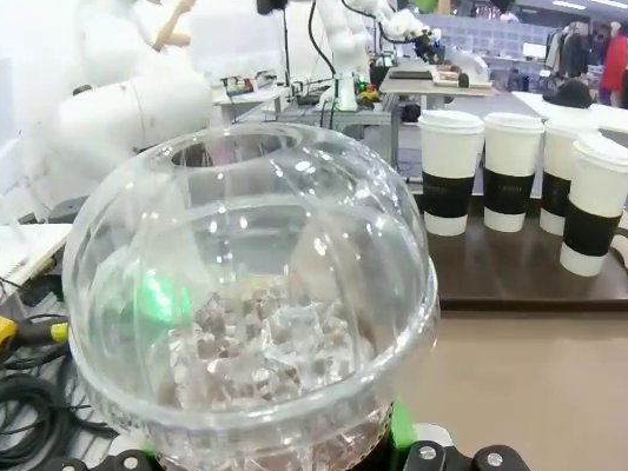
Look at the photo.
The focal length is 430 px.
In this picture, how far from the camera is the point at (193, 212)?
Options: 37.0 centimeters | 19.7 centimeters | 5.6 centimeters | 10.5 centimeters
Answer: 10.5 centimeters
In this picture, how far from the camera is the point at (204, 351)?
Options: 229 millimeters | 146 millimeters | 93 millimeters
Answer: 93 millimeters
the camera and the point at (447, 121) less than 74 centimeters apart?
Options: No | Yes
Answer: Yes
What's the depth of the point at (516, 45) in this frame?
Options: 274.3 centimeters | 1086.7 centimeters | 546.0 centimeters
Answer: 546.0 centimeters
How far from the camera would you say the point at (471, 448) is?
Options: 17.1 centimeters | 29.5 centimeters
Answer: 29.5 centimeters
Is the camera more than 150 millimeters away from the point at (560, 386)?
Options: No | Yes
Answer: Yes
